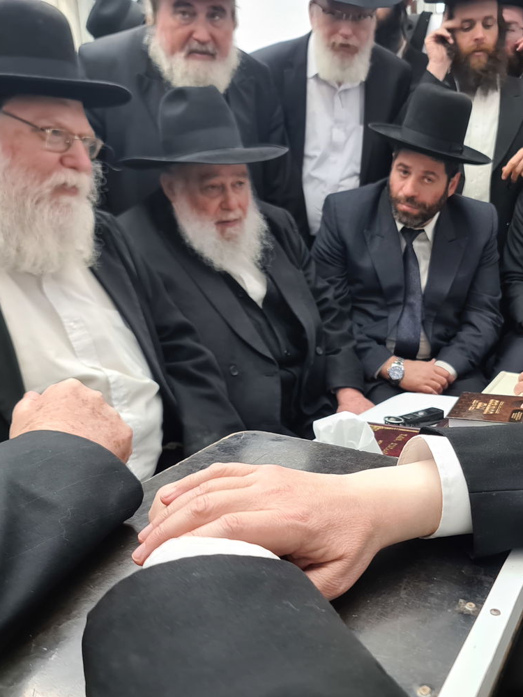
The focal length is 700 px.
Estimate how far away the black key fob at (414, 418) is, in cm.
134.8
